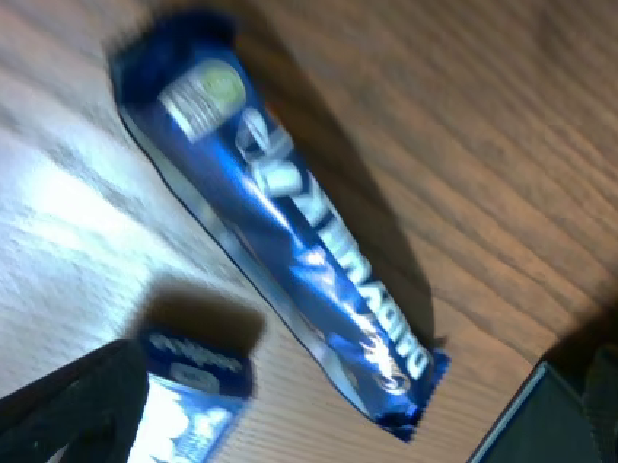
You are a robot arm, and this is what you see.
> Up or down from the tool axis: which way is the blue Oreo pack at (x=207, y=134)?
up
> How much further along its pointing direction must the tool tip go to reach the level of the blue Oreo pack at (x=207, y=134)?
32 mm
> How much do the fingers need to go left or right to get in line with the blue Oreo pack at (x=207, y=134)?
left 34 mm
